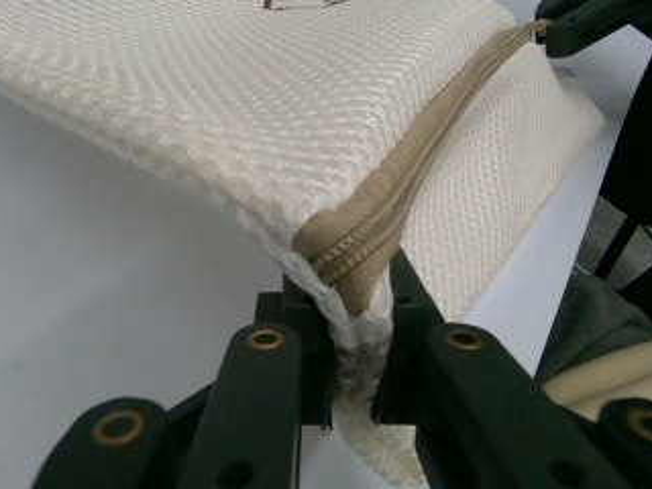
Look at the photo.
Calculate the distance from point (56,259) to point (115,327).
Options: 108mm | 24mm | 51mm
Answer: 24mm
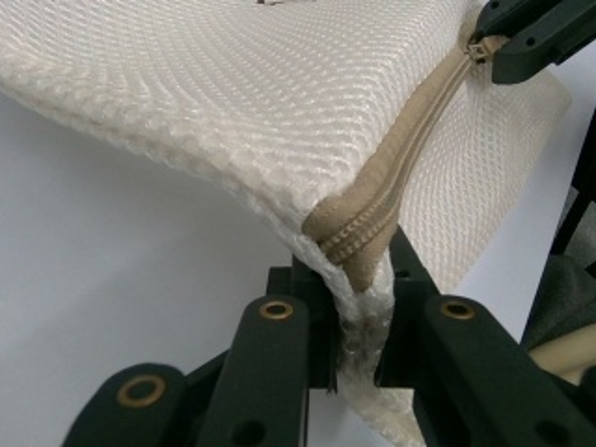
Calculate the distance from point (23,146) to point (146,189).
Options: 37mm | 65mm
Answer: 37mm
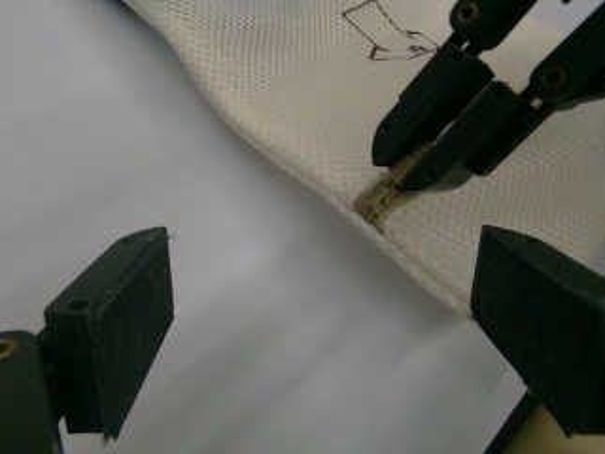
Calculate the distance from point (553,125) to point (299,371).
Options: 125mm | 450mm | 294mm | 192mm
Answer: 192mm
